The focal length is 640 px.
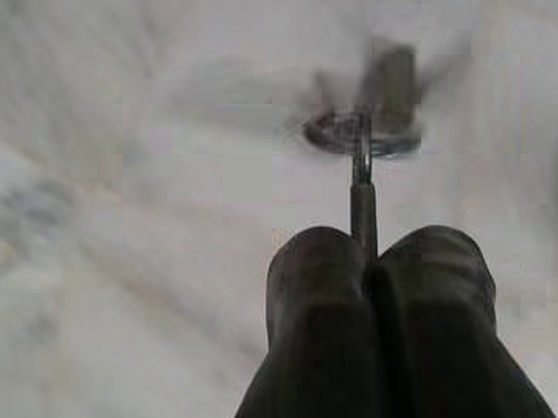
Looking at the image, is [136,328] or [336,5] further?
[136,328]

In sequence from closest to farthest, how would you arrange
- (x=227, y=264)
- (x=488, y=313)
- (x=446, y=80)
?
(x=488, y=313), (x=446, y=80), (x=227, y=264)

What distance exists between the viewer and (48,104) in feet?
2.334

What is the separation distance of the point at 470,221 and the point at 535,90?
0.137 meters

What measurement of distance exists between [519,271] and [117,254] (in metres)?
0.430

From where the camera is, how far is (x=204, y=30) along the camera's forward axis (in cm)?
65.3

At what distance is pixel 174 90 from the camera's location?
0.670m

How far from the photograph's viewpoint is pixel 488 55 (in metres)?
0.587

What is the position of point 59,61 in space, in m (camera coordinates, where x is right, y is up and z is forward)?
(-0.232, 0.156, 0.700)

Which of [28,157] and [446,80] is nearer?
[446,80]

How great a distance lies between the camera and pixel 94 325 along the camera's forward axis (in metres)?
0.746

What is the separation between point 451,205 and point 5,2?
51.9 cm

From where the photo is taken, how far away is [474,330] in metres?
0.066

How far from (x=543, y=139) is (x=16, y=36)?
0.558 m

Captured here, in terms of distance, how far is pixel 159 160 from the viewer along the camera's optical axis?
2.252 feet

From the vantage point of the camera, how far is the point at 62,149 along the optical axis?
715 mm

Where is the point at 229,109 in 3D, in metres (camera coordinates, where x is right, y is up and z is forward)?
(-0.050, 0.100, 0.658)

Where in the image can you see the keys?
(367, 129)
